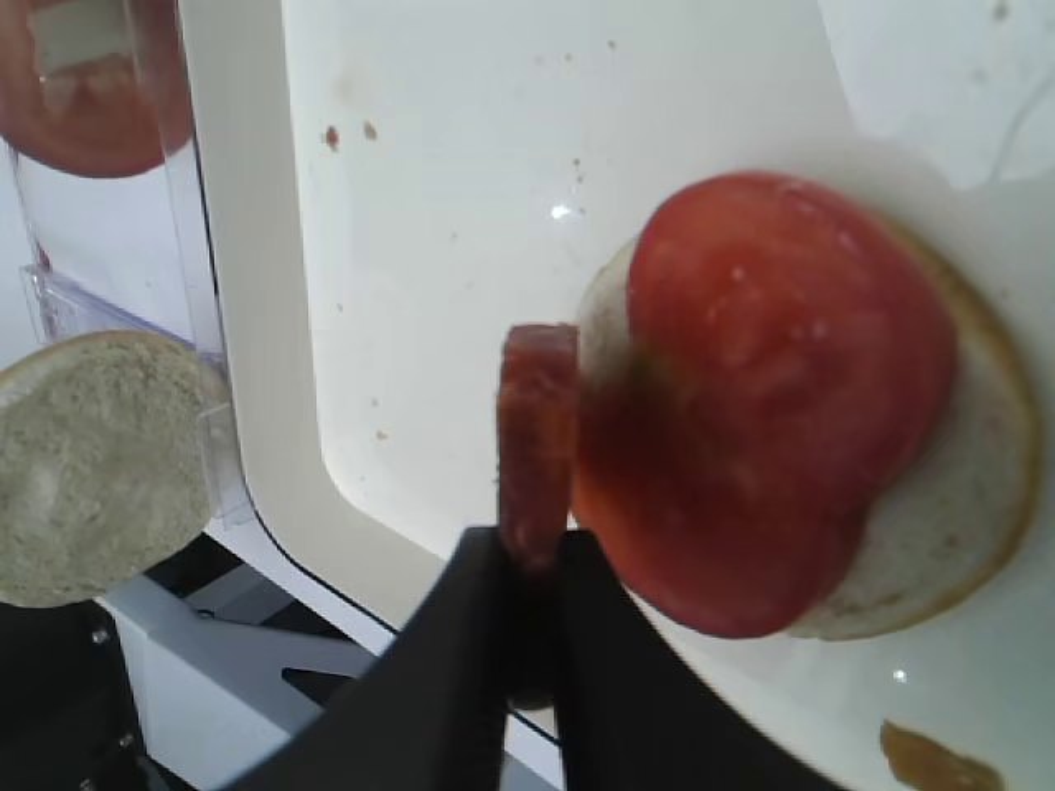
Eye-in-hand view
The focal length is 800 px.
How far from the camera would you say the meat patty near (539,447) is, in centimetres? That's 11.2 centimetres.
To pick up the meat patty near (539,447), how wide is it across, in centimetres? Roughly 1.1 centimetres.
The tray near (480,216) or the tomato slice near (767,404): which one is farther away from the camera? The tray, I'd say.
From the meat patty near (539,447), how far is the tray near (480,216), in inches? Roughly 3.6 inches in a straight line.
